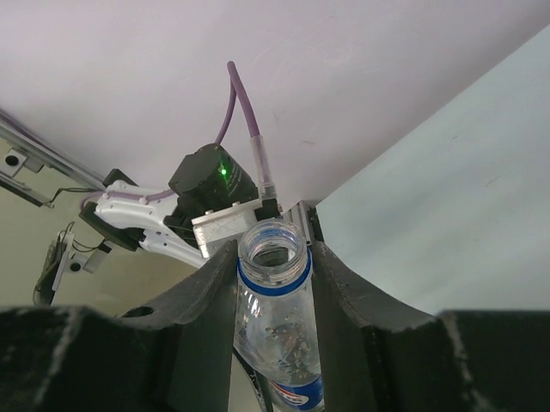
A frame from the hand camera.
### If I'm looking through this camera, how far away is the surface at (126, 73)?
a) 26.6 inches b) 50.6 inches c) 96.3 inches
a

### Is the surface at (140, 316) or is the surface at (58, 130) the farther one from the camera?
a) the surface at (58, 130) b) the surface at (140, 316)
a

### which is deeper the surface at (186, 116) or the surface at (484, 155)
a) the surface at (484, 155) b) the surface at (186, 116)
b

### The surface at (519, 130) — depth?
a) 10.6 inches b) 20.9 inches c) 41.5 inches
b

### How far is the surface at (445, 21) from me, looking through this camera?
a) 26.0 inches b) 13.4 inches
a

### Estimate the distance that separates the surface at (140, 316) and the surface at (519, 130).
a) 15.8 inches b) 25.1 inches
b

